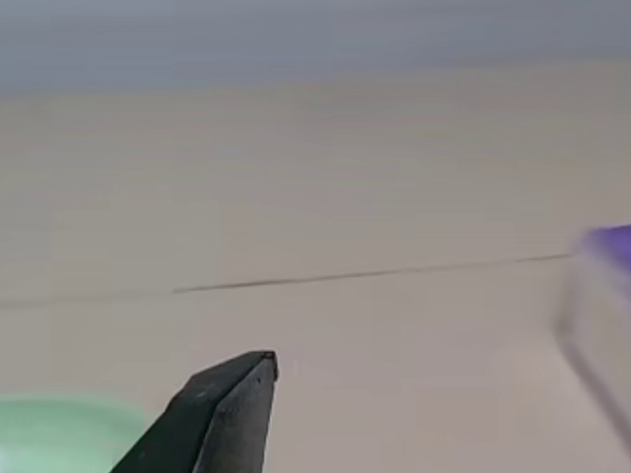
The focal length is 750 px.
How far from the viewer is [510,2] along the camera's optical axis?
51.89 inches

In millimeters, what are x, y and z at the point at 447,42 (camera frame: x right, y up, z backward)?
(238, 346, -1341)

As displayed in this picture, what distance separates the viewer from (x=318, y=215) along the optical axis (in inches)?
20.40

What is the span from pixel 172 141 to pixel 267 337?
0.41m

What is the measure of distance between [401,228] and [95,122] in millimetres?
479

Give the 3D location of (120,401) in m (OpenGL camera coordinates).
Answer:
(-0.083, -0.072, -0.329)

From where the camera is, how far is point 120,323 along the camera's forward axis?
39.7 cm

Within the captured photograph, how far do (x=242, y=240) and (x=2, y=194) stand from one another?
241mm

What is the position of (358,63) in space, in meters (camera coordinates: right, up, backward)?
(0.079, 0.305, -1.350)

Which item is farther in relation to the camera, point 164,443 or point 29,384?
point 29,384

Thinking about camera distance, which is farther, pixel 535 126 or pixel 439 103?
pixel 439 103

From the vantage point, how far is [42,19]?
1.30 metres

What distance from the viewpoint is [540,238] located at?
450mm

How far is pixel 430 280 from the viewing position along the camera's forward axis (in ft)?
1.34

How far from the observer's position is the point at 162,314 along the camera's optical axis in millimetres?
404

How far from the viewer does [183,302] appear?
413 millimetres

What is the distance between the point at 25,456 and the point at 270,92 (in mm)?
707

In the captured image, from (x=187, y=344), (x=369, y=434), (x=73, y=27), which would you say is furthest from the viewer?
(x=73, y=27)

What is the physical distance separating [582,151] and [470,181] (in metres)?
0.12

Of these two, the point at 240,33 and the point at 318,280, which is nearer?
the point at 318,280

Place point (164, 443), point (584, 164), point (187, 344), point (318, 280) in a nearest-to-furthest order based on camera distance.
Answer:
point (164, 443)
point (187, 344)
point (318, 280)
point (584, 164)

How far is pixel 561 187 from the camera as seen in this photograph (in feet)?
1.74

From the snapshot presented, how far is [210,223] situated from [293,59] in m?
0.87
